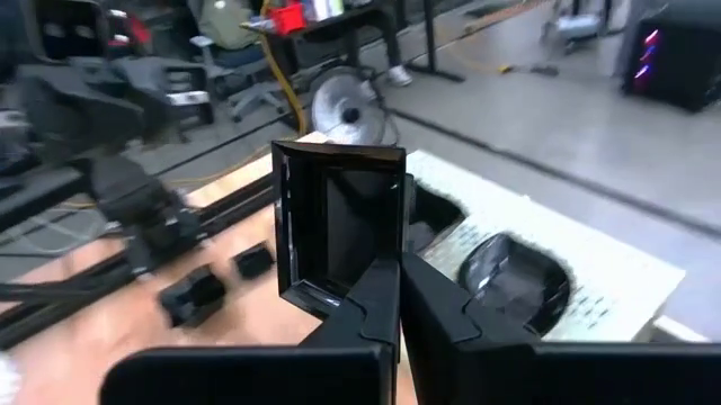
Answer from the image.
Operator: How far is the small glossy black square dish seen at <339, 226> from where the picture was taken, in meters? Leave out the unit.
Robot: 0.135
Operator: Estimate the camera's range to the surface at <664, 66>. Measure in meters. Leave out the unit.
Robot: 2.264
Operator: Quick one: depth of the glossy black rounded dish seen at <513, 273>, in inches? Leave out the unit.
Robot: 12.4
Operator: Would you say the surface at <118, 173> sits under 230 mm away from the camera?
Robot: no
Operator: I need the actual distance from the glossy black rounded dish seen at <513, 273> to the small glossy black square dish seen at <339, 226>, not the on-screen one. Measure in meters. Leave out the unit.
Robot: 0.232
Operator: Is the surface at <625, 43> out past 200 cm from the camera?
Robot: yes
